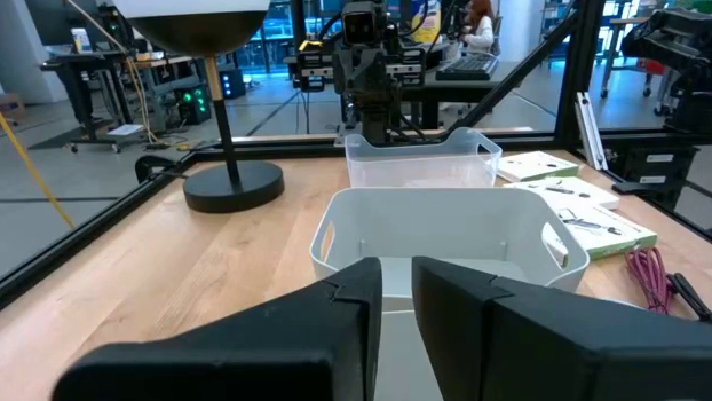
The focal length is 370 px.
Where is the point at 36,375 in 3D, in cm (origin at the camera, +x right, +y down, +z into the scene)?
(-25.0, 13.6, 28.6)

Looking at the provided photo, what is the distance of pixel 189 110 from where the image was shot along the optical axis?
4.544 m

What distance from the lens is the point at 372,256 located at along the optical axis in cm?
41.0

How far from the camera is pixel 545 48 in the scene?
0.661 meters

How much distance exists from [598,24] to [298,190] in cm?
57.4

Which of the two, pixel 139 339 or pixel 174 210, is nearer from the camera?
pixel 139 339

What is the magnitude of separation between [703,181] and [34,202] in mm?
4720

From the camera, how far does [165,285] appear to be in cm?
38.4

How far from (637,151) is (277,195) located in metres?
0.691

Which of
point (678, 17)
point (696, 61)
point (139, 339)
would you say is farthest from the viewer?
point (678, 17)

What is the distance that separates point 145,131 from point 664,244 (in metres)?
4.532

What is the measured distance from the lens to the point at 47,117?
4.486 meters

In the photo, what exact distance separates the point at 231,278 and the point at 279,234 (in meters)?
0.098

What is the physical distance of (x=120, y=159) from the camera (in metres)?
3.511

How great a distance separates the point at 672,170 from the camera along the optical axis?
735 millimetres

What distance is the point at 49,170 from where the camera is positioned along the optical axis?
3319 millimetres

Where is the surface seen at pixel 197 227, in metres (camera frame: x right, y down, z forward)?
(-0.214, 0.037, 0.499)

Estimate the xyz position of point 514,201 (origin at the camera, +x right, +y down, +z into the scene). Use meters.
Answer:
(0.155, 0.001, 0.361)

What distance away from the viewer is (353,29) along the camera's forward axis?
20.38 inches

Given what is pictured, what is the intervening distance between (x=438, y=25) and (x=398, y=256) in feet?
4.096

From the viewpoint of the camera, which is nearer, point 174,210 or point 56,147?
point 174,210

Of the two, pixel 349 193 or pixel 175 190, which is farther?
pixel 175 190

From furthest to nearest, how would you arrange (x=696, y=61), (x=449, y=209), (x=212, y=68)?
(x=696, y=61) > (x=212, y=68) > (x=449, y=209)
